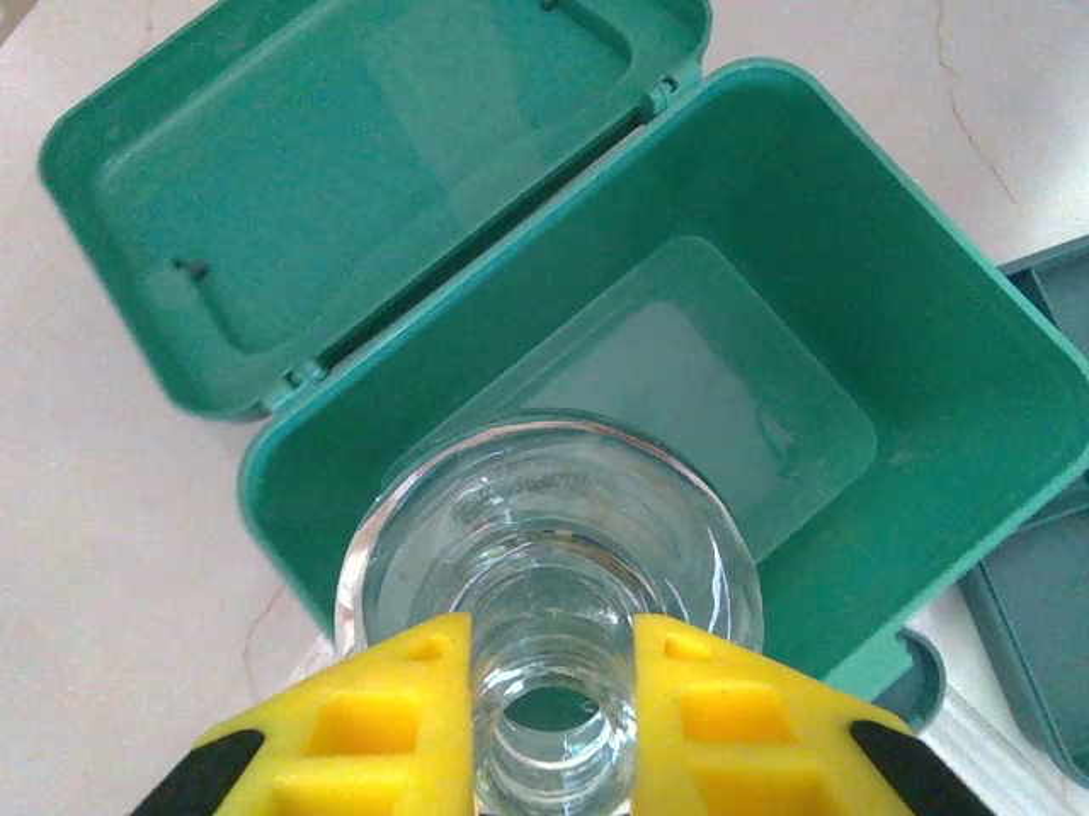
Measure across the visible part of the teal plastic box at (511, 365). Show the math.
Physical size ≈ 21.4 cm
Edges: (289, 580), (810, 79)
Size in pixels = √((810 − 289)² + (580 − 79)²) = 723 px
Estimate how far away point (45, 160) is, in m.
0.247
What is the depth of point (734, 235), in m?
0.293
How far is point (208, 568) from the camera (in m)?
0.310
